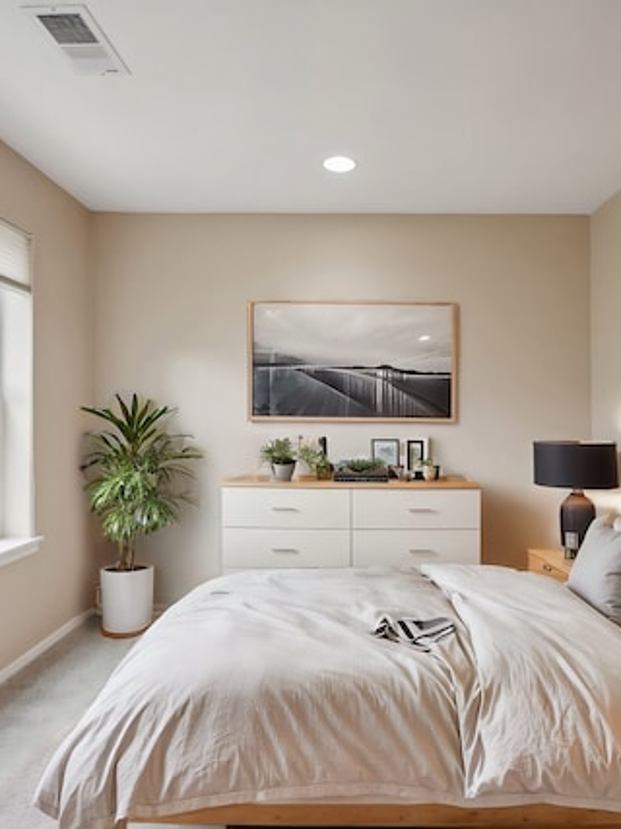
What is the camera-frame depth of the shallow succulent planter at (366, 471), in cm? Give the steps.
Edge pixels: (333, 470), (390, 471)
Actual size across the view: about 36.3 cm
Apparent size = sqrt((390 - 333)^2 + (471 - 470)^2) = 57 px
Focal length: about 620 px
Depth = focal length * actual size / apparent size = 620 * 36.3 / 57 = 394.8 cm
